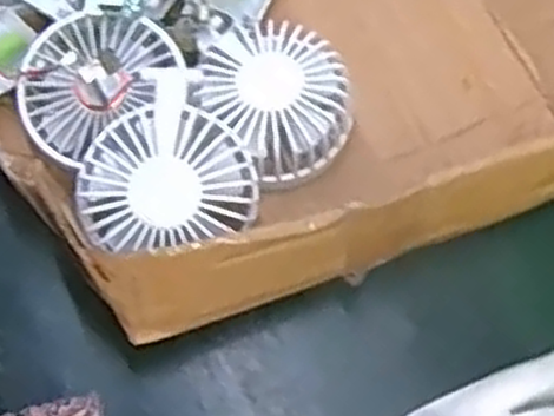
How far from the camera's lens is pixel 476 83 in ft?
1.73

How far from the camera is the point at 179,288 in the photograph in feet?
1.39

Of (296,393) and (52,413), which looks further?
(296,393)

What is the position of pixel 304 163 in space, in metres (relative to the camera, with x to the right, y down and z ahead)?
(0.014, -0.024, 0.484)

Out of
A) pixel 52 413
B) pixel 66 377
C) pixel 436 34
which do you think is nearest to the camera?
pixel 52 413

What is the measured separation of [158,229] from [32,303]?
10.2 cm

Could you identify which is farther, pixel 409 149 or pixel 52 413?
pixel 409 149

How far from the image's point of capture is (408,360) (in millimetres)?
492

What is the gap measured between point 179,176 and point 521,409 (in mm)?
179

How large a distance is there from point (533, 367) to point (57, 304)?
23.9 cm

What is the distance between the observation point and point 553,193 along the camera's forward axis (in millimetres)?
489

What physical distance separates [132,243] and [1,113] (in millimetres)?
112

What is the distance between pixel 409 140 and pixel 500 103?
0.183ft

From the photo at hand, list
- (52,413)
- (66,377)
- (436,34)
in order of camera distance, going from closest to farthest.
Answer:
(52,413) < (66,377) < (436,34)

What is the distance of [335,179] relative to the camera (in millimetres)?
502

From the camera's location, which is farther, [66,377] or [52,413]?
[66,377]

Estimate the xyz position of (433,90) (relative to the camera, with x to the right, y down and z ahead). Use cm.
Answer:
(8.8, -6.7, 52.9)

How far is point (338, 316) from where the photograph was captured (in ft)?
1.61

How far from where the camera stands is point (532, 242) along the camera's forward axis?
19.75 inches

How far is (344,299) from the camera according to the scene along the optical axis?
19.37 inches

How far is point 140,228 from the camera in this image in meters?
0.42

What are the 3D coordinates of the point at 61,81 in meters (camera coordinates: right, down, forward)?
(-0.111, -0.065, 0.467)

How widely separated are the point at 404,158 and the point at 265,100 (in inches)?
3.41
